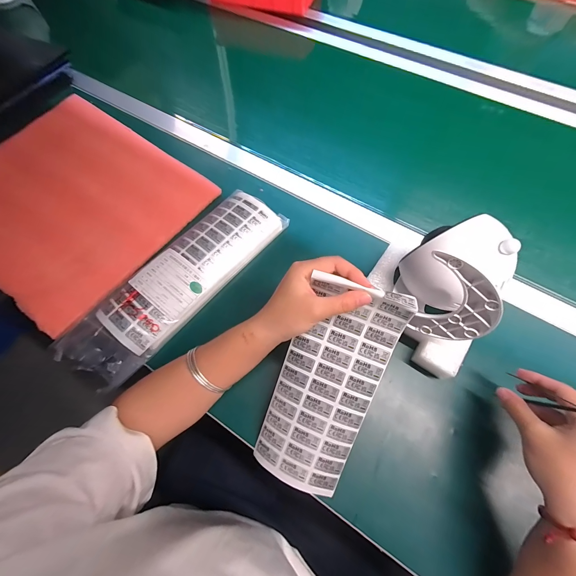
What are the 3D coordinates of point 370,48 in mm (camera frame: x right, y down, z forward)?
(240, -700, 797)

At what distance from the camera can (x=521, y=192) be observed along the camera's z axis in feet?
3.040

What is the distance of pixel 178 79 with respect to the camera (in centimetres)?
100.6

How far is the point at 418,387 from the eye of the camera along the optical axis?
1.151 feet

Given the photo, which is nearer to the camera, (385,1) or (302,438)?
(302,438)

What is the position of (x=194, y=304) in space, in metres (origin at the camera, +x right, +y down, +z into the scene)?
(-0.130, 0.023, 0.380)

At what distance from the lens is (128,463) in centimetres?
26.9

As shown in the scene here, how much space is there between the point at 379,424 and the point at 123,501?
291 millimetres

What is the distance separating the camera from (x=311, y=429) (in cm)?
29.7

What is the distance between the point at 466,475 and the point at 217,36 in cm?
121.1

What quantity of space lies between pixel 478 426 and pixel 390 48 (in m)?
0.976

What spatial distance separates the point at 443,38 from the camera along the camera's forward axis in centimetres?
97.1

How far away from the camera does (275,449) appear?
30.7 cm

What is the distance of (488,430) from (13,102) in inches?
38.32

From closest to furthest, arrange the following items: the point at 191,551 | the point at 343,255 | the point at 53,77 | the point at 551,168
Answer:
the point at 191,551, the point at 343,255, the point at 53,77, the point at 551,168

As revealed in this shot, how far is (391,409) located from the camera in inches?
13.23

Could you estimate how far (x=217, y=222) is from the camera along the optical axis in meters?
0.415

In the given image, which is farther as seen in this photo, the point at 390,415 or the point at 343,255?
the point at 343,255

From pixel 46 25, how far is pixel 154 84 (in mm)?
333

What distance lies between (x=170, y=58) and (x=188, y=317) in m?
1.049

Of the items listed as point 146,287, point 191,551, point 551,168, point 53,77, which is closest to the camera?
point 191,551

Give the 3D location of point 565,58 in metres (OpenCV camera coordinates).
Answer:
(0.908, -0.750, 0.891)
